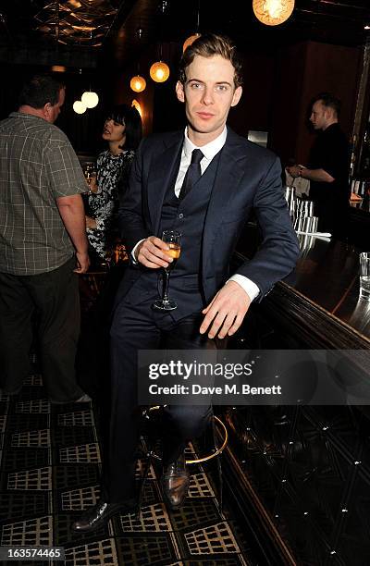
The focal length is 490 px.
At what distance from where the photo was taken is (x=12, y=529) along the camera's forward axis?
2.08 metres

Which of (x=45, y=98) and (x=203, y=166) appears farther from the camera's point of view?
(x=45, y=98)

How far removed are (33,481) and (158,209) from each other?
1.50m

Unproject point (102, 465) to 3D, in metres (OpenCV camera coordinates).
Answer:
(-0.39, 0.86, 2.33)

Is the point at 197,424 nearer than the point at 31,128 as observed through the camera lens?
Yes

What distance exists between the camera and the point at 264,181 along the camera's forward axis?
1.81 m

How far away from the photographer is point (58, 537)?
2.05m

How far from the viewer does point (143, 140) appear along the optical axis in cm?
207

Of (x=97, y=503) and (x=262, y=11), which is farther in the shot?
(x=262, y=11)

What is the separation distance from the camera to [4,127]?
8.82 ft

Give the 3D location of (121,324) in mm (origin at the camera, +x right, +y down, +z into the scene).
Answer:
(-246, 160, 1918)

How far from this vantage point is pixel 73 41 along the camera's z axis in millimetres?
12117

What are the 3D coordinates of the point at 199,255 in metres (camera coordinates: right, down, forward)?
(0.05, -0.10, 1.86)

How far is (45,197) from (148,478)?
62.3 inches

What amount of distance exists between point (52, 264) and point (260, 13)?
3059mm

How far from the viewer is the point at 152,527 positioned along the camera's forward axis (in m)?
2.16

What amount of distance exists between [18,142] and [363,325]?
200 cm

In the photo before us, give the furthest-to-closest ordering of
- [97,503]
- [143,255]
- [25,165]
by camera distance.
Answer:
1. [25,165]
2. [97,503]
3. [143,255]

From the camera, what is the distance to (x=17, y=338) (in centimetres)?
304

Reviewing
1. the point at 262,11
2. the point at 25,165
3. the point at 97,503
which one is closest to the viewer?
the point at 97,503

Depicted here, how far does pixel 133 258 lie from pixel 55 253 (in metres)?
1.08

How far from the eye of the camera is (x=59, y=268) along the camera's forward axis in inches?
114

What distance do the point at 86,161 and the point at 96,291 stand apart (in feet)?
21.9
